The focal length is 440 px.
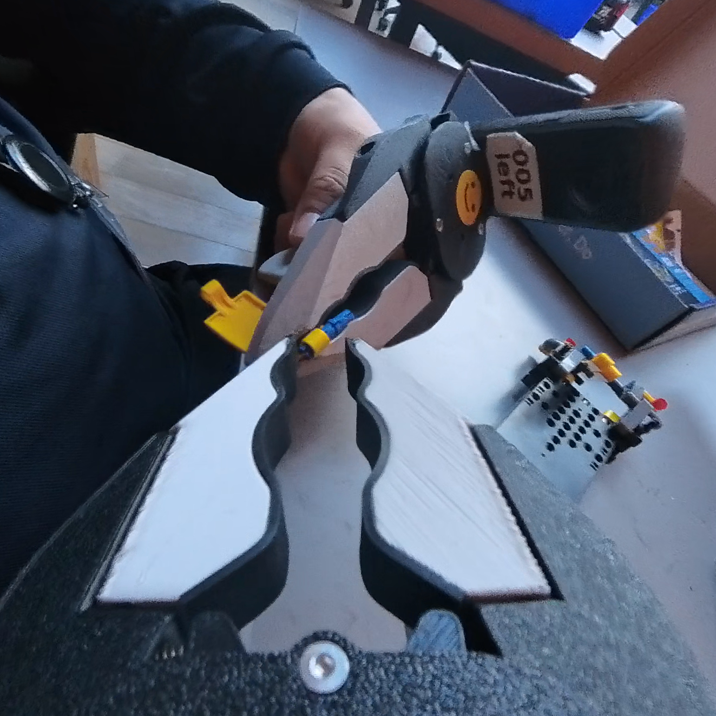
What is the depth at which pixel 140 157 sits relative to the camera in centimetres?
138.5

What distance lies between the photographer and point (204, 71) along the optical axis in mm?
274

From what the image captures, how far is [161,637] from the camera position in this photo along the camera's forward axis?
2.12 inches

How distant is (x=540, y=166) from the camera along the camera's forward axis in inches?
8.23

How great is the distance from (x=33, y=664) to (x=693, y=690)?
0.082 metres

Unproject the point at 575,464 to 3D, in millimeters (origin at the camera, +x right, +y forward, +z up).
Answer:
(120, 248, -61)

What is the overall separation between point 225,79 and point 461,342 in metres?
0.224

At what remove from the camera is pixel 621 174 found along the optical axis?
0.183 metres

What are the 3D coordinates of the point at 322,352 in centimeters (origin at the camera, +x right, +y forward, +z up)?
(-1.4, 16.5, 0.1)

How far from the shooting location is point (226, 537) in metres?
0.068

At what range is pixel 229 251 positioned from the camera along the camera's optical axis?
4.275 ft

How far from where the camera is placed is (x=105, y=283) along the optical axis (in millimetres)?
205

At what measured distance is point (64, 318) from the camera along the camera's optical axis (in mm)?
175

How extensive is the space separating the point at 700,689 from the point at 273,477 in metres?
0.072

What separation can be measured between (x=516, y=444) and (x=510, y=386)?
72 millimetres

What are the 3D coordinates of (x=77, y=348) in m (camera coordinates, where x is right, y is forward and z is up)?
(-0.120, 0.178, 0.003)
